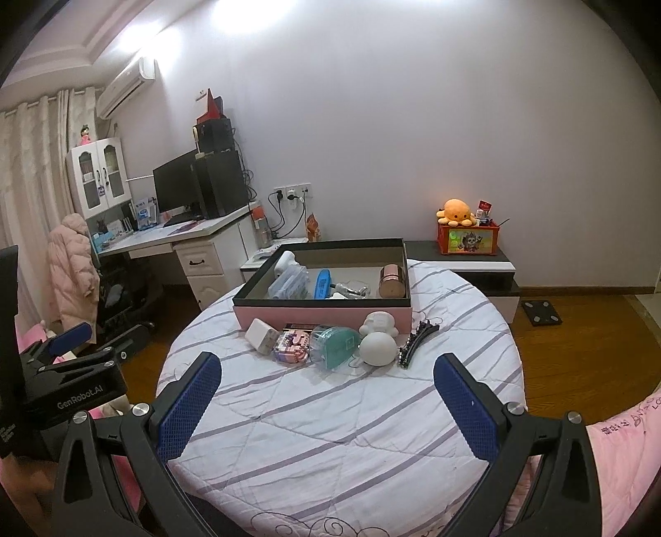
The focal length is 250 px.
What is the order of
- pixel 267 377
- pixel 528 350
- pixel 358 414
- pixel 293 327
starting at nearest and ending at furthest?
pixel 358 414, pixel 267 377, pixel 293 327, pixel 528 350

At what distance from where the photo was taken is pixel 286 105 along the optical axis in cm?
122.3

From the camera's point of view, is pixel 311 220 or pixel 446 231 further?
pixel 311 220

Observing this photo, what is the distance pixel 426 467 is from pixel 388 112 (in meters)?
1.473

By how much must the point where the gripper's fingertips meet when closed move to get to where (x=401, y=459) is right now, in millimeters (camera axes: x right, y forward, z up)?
(71, 63, -132)

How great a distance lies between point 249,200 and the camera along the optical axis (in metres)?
1.550

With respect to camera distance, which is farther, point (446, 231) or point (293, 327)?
point (446, 231)

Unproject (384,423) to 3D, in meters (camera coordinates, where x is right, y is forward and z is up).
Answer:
(0.062, 0.234, -0.148)

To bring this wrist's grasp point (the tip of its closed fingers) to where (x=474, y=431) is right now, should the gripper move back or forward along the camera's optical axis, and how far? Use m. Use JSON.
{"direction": "back", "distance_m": 0.063}

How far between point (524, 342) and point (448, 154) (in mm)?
1126

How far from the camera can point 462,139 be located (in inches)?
42.87

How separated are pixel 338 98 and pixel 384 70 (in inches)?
12.59

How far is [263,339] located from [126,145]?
2572 mm

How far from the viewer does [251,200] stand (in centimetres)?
157.6

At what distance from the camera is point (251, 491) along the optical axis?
0.178 m

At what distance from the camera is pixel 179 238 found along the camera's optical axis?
47.61 inches

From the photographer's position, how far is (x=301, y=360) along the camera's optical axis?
13.33 inches

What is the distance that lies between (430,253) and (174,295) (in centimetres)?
227.5

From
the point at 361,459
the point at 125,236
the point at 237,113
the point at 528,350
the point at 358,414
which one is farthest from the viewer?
the point at 125,236

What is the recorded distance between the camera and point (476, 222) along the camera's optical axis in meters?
1.168

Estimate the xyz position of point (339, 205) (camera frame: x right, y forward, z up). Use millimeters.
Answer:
(85, 1475, 463)

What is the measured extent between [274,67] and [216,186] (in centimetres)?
82.6

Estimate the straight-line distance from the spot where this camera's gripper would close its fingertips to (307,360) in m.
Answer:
0.225

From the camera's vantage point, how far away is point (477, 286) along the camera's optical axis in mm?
1109

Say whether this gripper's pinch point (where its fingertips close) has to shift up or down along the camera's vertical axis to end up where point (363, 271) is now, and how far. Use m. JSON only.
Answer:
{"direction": "up", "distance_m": 0.060}

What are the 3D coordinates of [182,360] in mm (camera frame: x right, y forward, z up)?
(-235, 360, -129)

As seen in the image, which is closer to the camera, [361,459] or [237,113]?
[361,459]
